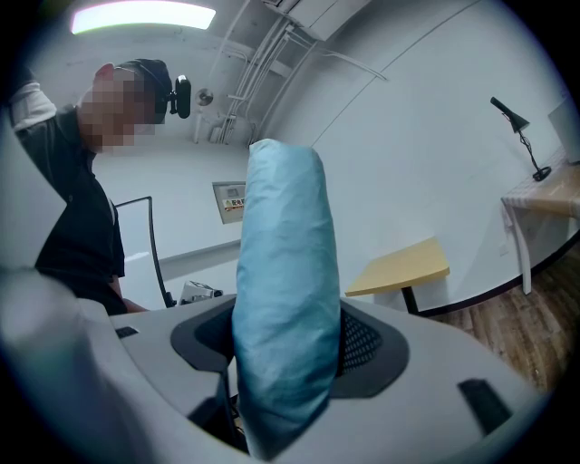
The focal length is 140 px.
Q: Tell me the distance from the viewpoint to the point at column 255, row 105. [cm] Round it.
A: Looks like 150 cm.
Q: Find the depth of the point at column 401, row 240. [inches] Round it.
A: I'd estimate 39 in.
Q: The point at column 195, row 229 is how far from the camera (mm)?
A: That's 1141 mm.
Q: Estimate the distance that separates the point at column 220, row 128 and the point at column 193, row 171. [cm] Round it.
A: roughly 78 cm
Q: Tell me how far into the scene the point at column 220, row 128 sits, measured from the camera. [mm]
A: I'd estimate 1539 mm.
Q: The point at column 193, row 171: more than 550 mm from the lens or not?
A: Yep.
